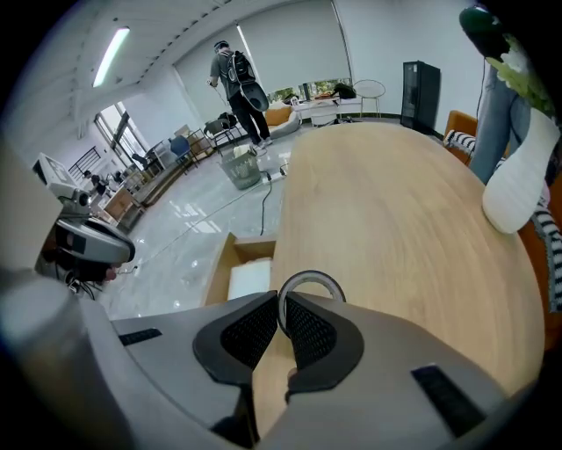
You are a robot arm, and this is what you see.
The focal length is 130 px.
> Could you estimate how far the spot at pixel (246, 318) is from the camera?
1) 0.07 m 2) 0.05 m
1) 0.07 m
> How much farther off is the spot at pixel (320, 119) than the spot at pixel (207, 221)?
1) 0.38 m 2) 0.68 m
2) 0.68 m
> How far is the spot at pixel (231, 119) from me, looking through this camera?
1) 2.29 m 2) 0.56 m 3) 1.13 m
1) 2.29 m
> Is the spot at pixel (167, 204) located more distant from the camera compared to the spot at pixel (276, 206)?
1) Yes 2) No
1) Yes
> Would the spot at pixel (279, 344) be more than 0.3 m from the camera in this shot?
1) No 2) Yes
1) No
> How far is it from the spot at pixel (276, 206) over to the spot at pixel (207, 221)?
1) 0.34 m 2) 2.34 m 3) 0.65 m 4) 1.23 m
3) 0.65 m
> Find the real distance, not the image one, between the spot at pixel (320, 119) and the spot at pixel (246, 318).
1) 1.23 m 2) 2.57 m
2) 2.57 m
